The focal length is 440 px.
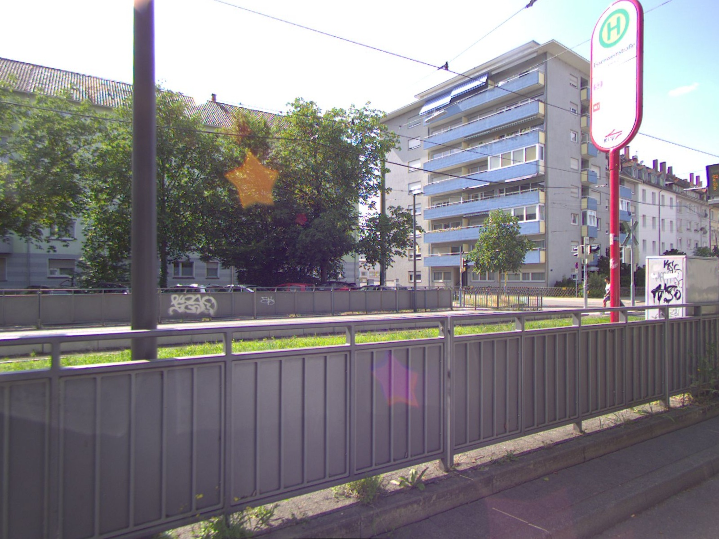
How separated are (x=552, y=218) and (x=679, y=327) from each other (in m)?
42.4

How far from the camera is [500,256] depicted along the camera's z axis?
30467 millimetres

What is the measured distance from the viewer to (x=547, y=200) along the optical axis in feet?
141

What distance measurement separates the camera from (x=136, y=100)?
80.0 inches

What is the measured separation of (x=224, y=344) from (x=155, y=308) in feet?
13.2

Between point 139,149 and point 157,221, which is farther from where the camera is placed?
point 157,221

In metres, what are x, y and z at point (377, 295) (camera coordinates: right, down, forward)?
(0.65, 0.95, 16.65)

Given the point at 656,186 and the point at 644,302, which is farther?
the point at 656,186

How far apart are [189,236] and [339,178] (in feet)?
29.8

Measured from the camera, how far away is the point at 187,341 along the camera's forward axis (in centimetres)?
1005

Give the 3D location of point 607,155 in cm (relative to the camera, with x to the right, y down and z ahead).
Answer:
(236, -104, 433)

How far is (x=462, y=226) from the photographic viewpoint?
48.6 meters

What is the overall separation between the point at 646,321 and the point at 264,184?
22737 mm

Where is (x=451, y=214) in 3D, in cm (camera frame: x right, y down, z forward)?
(1049, -616, 5151)

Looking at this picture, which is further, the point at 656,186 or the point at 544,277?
the point at 656,186

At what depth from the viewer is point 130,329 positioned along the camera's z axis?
9.82 metres

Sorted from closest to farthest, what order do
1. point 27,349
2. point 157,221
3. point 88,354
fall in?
1. point 88,354
2. point 27,349
3. point 157,221

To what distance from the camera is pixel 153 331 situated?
10.1 m

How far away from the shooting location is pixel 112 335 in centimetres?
962

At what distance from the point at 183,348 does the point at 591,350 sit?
756 cm

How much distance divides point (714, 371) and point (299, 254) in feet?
76.9

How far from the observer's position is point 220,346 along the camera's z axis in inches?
358

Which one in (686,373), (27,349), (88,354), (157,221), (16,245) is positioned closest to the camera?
(686,373)
